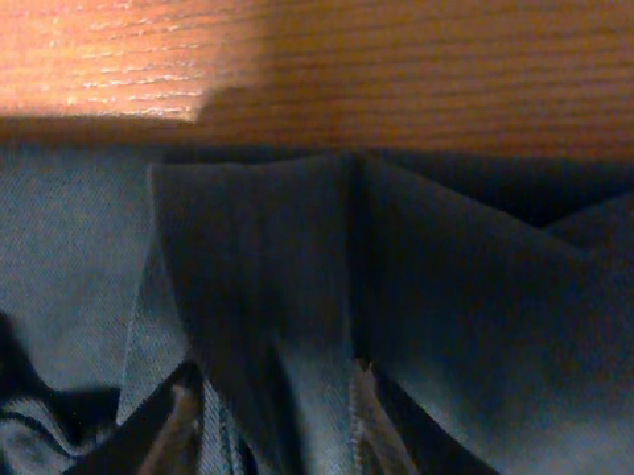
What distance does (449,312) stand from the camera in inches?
3.92

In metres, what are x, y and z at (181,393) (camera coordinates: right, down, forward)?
(-0.025, 0.029, 0.076)

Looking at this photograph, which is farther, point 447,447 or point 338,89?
point 338,89

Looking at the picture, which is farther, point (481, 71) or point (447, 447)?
point (481, 71)

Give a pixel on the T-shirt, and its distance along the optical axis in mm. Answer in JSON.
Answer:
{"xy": [16, 238], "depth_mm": 93}

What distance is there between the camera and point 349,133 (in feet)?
0.371

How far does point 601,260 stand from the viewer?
0.323 ft

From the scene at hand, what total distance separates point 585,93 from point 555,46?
14 millimetres

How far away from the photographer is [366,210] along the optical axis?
0.098 m

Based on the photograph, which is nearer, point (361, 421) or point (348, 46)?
point (361, 421)

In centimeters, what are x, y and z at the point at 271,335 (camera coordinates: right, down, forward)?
(-1.1, 2.3, 9.8)

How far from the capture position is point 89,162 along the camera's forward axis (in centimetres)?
9.2

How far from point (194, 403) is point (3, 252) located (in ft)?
0.192

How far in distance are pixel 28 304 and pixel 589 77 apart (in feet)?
0.488

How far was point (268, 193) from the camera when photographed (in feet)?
0.310

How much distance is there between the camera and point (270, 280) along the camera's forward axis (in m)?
0.097

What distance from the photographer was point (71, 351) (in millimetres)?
100

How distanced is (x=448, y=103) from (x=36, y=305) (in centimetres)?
11.4
